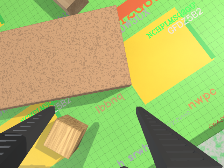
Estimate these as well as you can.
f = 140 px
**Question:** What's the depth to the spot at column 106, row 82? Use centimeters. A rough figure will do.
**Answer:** Roughly 14 centimeters from the viewpoint.

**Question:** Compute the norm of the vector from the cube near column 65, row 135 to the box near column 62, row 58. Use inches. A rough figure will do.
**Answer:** It comes to 3 inches.

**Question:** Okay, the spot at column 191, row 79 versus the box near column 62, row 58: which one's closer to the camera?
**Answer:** The box near column 62, row 58 is nearer the lens.

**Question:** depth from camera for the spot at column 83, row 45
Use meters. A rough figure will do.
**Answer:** Approximately 0.14 meters.

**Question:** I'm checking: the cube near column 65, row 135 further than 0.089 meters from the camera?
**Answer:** yes

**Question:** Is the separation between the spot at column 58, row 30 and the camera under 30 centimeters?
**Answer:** yes

